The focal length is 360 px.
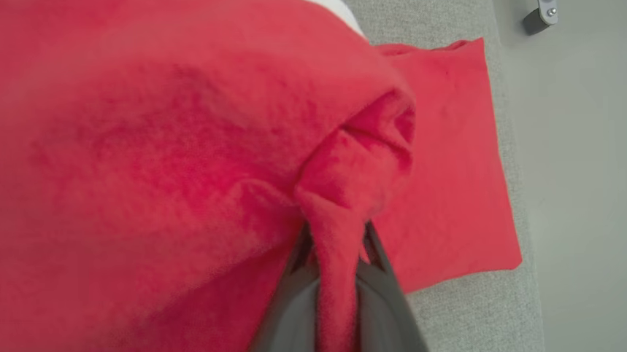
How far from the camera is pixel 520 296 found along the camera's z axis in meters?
0.219

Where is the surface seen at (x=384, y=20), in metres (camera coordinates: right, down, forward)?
(0.041, -0.088, 0.207)

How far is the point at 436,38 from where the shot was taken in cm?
21.7

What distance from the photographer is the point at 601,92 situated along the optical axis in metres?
0.611

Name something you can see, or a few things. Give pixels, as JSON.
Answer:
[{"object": "garment", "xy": [96, 183]}]

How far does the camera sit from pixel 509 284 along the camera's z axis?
8.51 inches

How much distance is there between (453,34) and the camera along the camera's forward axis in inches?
8.71

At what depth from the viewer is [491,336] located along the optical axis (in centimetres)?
20.8

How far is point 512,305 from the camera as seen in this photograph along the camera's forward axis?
216 mm

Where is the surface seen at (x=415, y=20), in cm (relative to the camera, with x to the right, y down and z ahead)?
(6.1, -9.3, 21.5)

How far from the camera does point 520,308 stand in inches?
8.57
